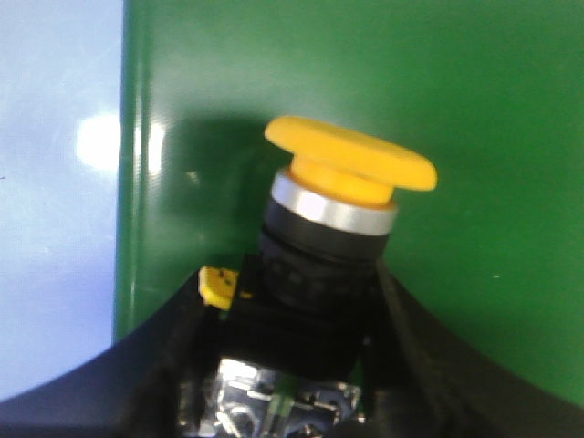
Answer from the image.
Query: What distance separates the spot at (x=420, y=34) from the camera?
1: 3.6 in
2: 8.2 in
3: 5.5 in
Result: 3: 5.5 in
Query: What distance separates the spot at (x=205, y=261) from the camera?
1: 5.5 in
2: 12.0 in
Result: 1: 5.5 in
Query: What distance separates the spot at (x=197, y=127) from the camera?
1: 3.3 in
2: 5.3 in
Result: 2: 5.3 in
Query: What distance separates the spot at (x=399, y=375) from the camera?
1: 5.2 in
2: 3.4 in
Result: 2: 3.4 in
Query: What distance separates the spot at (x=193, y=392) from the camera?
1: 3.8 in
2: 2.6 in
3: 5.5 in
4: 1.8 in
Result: 1: 3.8 in
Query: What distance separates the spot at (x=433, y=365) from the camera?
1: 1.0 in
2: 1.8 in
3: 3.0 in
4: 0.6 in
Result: 3: 3.0 in
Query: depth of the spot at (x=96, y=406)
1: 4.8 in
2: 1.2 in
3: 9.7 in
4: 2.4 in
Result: 4: 2.4 in
